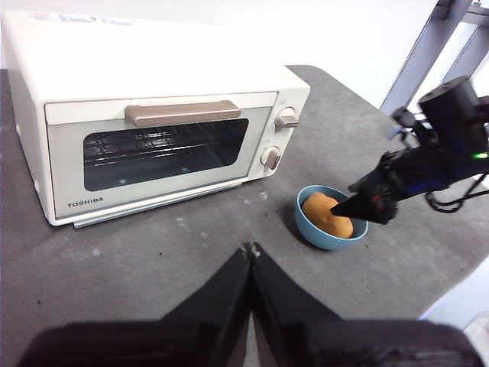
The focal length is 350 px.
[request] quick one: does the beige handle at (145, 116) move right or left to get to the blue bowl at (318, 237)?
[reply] Right.
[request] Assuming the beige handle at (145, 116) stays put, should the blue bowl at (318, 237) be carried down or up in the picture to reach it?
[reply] Up.
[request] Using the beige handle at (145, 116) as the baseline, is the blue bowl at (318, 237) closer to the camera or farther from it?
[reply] Farther.
